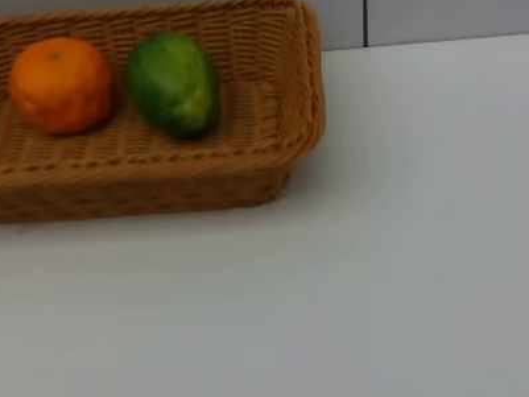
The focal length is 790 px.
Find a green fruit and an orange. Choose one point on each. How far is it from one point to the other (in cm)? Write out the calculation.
Green fruit: at (173, 78), depth ~ 55.4 cm
Orange: at (62, 77), depth ~ 57.1 cm
Difference in the image plane ~ 8.1 cm
Depth difference = 57.1 - 55.4 = 1.7 cm
Straight-line distance = sqrt(difference in the image plane**2 + depth difference**2) = sqrt(8.1**2 + 1.7**2) = 8.3 cm
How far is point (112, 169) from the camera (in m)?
0.487
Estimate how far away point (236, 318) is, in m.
0.485
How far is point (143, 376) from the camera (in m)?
0.461
